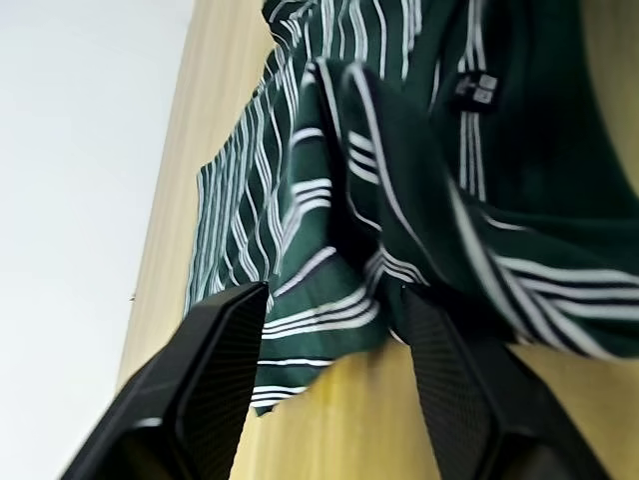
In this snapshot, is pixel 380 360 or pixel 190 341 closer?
pixel 190 341

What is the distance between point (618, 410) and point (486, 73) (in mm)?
117

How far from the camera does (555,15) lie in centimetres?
10.2

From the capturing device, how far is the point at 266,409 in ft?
0.63

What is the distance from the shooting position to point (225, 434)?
0.07 meters

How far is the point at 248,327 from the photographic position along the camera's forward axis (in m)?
0.08

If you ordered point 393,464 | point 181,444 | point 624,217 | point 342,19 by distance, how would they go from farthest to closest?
1. point 342,19
2. point 393,464
3. point 624,217
4. point 181,444

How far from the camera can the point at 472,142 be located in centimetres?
11.4

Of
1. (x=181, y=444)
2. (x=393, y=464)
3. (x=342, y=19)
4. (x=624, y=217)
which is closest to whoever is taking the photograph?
(x=181, y=444)

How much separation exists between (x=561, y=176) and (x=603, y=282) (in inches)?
1.49

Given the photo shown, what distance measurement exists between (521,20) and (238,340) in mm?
145

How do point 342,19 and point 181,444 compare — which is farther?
point 342,19

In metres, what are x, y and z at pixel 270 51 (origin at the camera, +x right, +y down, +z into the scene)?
(-0.059, -0.224, 0.327)

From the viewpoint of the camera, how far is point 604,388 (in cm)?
7.5

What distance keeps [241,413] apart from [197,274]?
31.4cm

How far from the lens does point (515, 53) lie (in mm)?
109

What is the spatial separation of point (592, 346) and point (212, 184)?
1.280 ft

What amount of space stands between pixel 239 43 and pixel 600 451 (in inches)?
20.54

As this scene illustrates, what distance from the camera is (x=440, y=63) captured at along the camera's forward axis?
0.432 ft

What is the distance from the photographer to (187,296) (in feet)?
1.22

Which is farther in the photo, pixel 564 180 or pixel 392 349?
pixel 392 349

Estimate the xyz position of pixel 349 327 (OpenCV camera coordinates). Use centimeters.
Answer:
(1.1, 3.0, 13.4)

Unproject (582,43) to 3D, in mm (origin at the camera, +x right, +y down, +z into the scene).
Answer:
(85, -71, 98)
